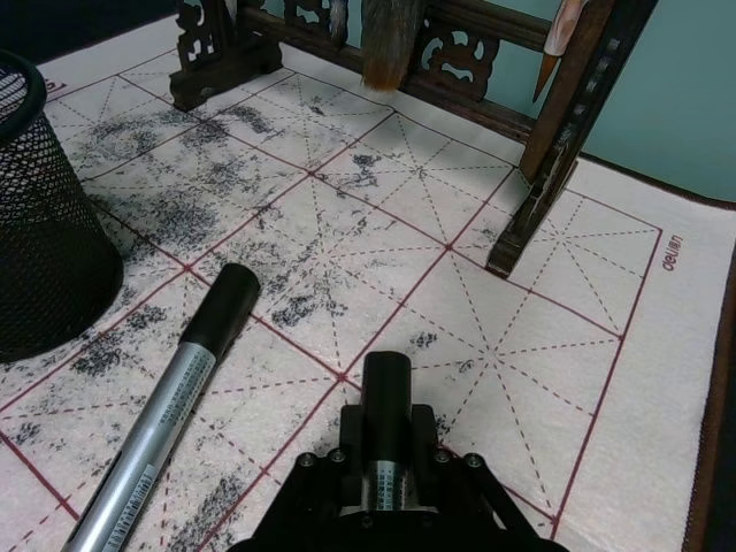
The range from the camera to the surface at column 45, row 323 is 18.5 centimeters.
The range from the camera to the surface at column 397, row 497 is 14.6 centimeters.
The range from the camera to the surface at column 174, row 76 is 30.7 centimeters.
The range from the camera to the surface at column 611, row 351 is 21.4 centimeters.
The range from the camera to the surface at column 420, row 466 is 14.2 centimeters.
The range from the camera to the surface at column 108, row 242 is 21.7 centimeters.
